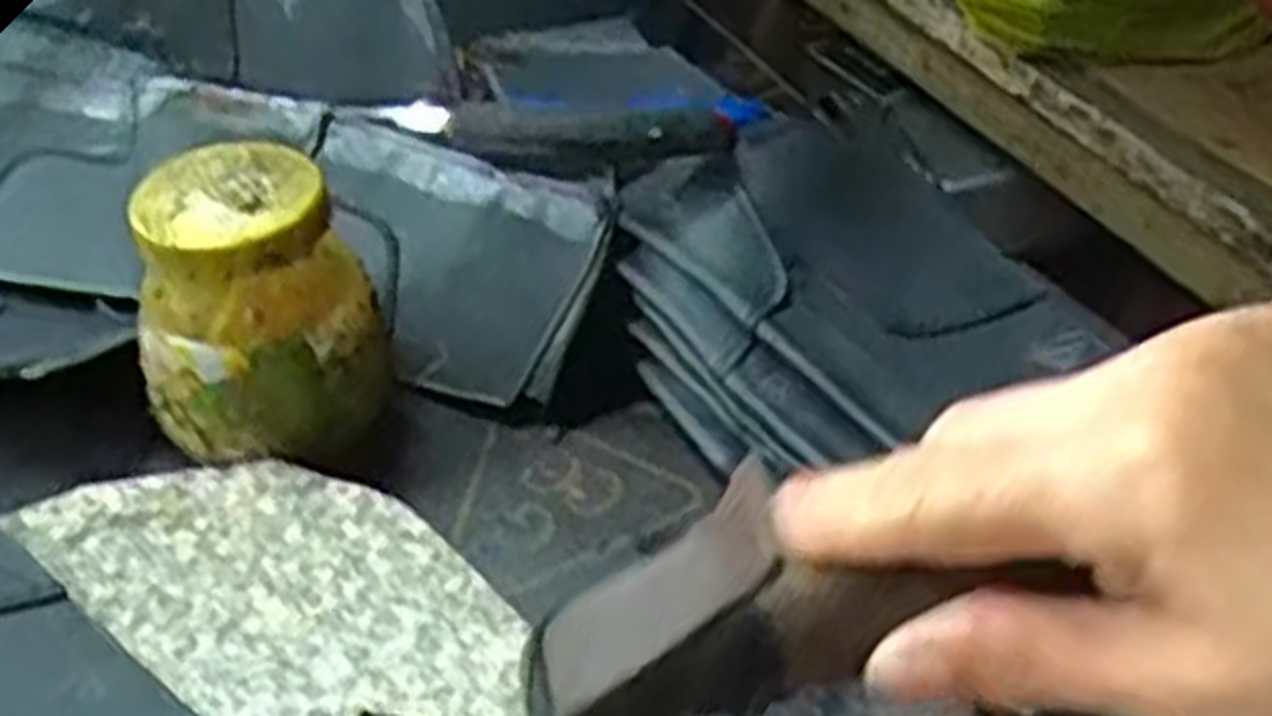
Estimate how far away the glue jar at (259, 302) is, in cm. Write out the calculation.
Endpoints: (255, 140), (255, 459)
Actual size: about 9.7 cm
Apparent size = 459 - 140 = 319 px
Focal length: about 1360 px
Depth = focal length * actual size / apparent size = 1360 * 9.7 / 319 = 41.4 cm
